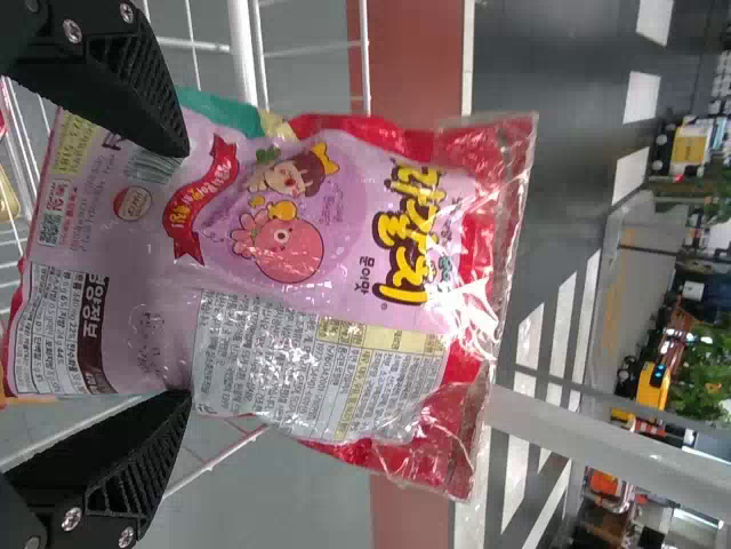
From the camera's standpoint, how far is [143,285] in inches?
6.43

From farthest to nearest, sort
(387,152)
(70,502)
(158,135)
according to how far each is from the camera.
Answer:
1. (387,152)
2. (158,135)
3. (70,502)

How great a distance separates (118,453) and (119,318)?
0.210ft

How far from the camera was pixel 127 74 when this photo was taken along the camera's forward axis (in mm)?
118

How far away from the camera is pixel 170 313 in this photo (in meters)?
0.160

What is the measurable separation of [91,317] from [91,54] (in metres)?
0.096

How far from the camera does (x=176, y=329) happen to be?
0.525 ft

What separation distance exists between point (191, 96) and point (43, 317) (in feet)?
0.373

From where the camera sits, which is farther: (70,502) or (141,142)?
(141,142)

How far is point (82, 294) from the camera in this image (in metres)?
0.164

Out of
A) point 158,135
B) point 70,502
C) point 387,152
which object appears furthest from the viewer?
point 387,152

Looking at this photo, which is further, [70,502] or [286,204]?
[286,204]

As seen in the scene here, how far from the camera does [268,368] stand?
6.50 inches

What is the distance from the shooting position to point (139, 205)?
0.167m

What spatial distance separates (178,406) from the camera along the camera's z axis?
0.146 meters

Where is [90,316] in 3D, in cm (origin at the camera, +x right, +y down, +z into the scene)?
(-10.3, 1.6, 16.4)

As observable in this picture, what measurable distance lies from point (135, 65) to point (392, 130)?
0.410 ft

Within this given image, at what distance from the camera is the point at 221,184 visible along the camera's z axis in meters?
0.175

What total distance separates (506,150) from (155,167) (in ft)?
0.512

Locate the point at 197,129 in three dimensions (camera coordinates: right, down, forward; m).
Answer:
(-0.073, -0.060, 0.189)

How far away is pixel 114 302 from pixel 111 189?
0.043 meters

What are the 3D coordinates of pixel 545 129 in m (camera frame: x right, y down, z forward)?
(1.215, -0.990, 3.116)
